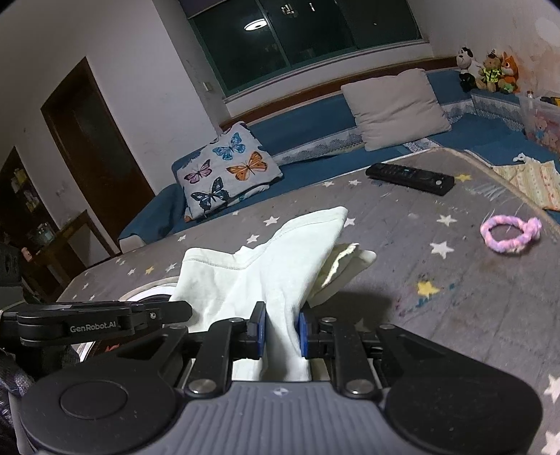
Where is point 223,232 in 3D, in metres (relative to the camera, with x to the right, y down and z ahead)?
(-0.107, 0.010, 0.499)

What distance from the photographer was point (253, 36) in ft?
6.88

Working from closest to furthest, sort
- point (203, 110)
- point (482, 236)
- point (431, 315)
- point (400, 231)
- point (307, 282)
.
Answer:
point (307, 282)
point (431, 315)
point (482, 236)
point (400, 231)
point (203, 110)

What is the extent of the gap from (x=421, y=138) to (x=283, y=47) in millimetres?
1632

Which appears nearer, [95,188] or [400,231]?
[400,231]

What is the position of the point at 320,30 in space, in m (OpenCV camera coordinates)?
(0.381, -1.898, 2.016)

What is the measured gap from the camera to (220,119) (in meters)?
2.14

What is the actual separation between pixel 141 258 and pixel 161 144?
5.765 feet

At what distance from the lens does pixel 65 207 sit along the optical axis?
241.4 cm

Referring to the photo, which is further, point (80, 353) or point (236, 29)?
point (236, 29)

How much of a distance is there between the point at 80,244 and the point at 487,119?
4200 mm

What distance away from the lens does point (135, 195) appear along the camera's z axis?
232.3cm

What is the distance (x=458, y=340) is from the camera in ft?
0.52

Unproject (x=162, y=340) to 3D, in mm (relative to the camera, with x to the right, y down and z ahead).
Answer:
(-40, 37, 77)

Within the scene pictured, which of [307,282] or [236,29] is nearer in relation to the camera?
[307,282]

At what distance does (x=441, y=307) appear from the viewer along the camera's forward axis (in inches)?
7.54

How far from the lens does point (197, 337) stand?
87 mm

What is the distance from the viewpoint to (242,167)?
161.7 centimetres

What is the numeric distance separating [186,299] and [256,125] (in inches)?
68.31

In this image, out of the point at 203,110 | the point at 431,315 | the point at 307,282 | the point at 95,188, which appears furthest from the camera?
the point at 95,188

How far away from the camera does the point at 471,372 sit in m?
0.05

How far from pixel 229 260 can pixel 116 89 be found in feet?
7.75

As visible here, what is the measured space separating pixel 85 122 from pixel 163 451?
3.08 meters
